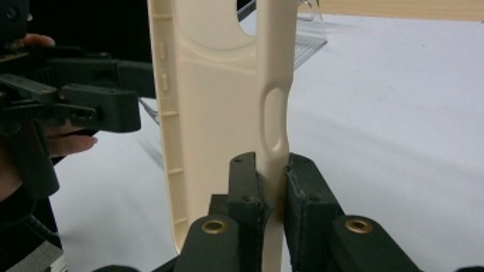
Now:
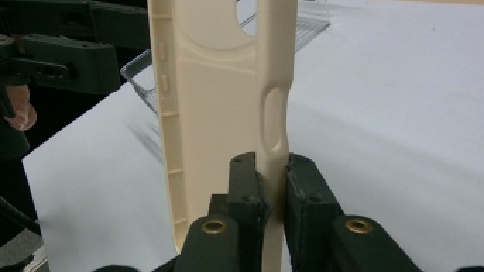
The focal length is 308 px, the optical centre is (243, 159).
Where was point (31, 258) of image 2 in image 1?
[49, 270]
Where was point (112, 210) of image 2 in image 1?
[125, 222]
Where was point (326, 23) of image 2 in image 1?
[323, 40]
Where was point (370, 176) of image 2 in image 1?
[361, 187]
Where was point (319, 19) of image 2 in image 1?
[316, 37]
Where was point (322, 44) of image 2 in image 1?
[319, 61]
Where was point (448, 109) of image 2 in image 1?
[434, 122]
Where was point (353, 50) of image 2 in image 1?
[348, 66]
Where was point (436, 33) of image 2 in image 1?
[426, 49]
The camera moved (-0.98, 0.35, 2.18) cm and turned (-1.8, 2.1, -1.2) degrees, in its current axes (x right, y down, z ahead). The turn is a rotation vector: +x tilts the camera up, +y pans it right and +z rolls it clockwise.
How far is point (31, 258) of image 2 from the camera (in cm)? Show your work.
In image 1: (49, 270)
Lens distortion: small
Without the rotation = (49, 270) rotated by (1.8, -2.1, 1.2) degrees = (33, 257)
Shift in x = 33 - 31 = 2 px, too small to triangulate
Depth by eye ~ 120.7 cm
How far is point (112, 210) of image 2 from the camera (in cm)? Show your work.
In image 1: (125, 222)
Lens distortion: small
Without the rotation = (125, 222) rotated by (1.8, -2.1, 1.2) degrees = (111, 210)
Shift in x = 111 - 112 = -1 px, too small to triangulate
Depth by eye ~ 32.0 cm
